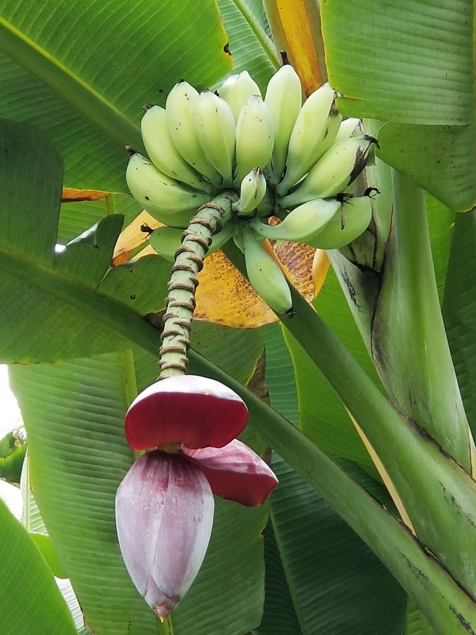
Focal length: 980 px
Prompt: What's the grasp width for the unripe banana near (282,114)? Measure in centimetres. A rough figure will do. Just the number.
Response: 3

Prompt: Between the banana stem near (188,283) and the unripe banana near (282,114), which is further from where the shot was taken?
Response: unripe banana

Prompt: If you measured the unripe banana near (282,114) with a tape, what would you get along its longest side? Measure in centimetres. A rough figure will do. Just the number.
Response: 14

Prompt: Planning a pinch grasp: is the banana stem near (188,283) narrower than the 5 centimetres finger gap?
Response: yes

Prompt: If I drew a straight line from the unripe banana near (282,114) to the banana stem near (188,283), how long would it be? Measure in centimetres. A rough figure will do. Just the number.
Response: 37

